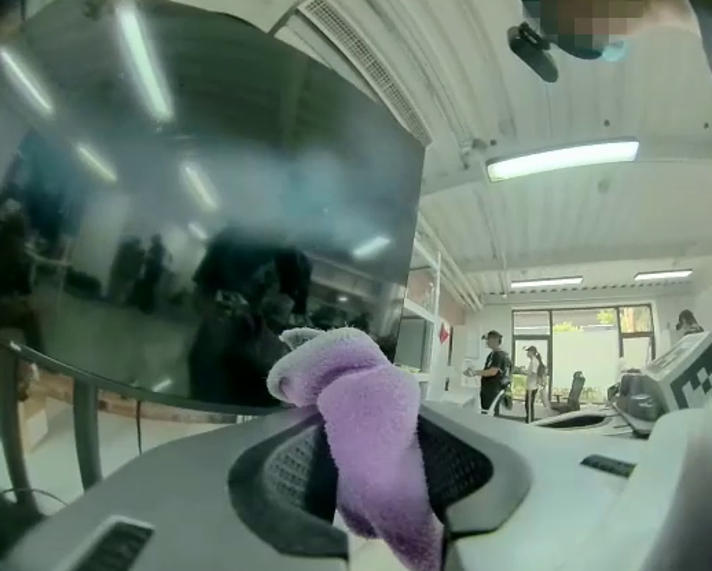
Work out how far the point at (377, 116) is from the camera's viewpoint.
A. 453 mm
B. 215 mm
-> A
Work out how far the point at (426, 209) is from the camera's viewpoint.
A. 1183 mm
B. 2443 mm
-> B
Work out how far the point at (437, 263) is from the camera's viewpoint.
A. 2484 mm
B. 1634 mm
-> B
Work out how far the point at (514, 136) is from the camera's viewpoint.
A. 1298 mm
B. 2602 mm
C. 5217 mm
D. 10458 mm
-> A
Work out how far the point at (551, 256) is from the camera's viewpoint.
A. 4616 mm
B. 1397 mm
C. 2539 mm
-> C
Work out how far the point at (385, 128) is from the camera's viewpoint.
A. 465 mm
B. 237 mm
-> A
